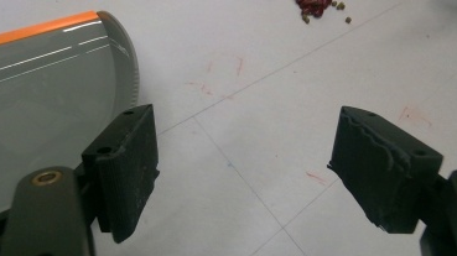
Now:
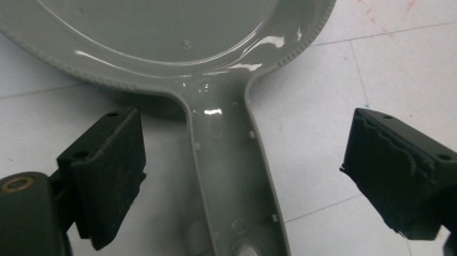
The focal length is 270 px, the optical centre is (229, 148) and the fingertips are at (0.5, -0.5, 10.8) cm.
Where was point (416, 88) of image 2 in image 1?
[272, 130]
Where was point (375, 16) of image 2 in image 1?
[211, 89]
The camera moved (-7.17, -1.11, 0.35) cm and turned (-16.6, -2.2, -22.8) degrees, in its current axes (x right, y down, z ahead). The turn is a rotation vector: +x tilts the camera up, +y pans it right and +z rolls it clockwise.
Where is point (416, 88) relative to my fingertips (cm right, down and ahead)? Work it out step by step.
Same point in image 1: (272, 130)
Lens distortion: small
Corrected for the turn = (272, 130) rotated by (16.6, 2.2, 22.8) degrees = (305, 71)
Shift in x = 305 - 416 = -111 px
Pixels from centre = 305 - 229 = 76 px
Depth = (focal length × move right - pixels from centre × move ahead) / shift = (270 × (-7.17) - 76 × 0.35) / (-111) = (-1935.9 - 26.6) / (-111) = -1962.5 / (-111) = 17.7 cm
Right of the camera ≈ 12.4 cm
Down from the camera ≈ -4.0 cm
From the fingertips = (right, down, depth) - fingertips = (12.4, -4.0, 17.7) - (0.5, -0.5, 10.8) = (11.9, -3.5, 6.9) cm
Between the fingers? no
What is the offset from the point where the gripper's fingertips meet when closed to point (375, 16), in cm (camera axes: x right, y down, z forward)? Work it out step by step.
Same point in image 1: (211, 89)
Lens distortion: small
Corrected for the turn = (211, 89) rotated by (16.6, 2.2, 22.8) degrees = (263, 0)
Shift in x = 263 - 375 = -112 px
Pixels from centre = 263 - 229 = 34 px
Depth = (focal length × move right - pixels from centre × move ahead) / shift = (270 × (-7.17) - 34 × 0.35) / (-112) = (-1935.9 - 11.9) / (-112) = -1947.8 / (-112) = 17.4 cm
Right of the camera ≈ 9.6 cm
Down from the camera ≈ -8.6 cm
From the fingertips = (right, down, depth) - fingertips = (9.6, -8.6, 17.4) - (0.5, -0.5, 10.8) = (9.1, -8.1, 6.6) cm
Between the fingers? no
